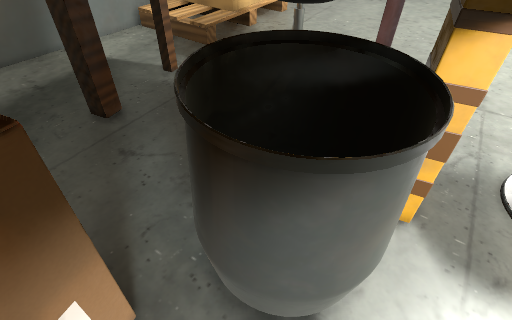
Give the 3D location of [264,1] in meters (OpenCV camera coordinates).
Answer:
(0.056, -1.052, 1.979)

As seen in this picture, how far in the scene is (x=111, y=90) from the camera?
1.082 m

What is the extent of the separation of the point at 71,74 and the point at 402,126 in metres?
1.434

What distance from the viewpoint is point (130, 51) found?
1581 mm

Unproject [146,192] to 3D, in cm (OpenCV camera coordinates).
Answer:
(-30.5, 9.1, 83.1)

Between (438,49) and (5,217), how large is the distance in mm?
707

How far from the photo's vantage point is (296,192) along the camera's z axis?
1.044 ft

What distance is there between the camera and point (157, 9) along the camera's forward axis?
1.227 meters

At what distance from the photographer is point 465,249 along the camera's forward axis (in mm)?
713

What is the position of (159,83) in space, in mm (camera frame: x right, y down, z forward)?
(-426, -338, 1316)

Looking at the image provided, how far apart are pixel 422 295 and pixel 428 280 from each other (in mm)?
43

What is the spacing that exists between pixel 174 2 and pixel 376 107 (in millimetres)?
1807

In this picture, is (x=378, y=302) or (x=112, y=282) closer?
(x=112, y=282)

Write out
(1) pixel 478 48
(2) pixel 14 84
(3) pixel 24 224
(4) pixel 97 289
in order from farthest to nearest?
1. (2) pixel 14 84
2. (1) pixel 478 48
3. (4) pixel 97 289
4. (3) pixel 24 224

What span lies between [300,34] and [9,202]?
49.9 cm

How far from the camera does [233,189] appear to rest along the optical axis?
35.2 cm

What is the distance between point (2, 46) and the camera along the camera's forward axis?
1.374 m

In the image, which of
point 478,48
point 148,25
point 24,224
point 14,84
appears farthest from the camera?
point 148,25

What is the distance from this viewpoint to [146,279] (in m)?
0.642

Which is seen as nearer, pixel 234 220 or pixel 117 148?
pixel 234 220

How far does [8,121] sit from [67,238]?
0.166m

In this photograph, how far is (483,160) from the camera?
3.156 feet
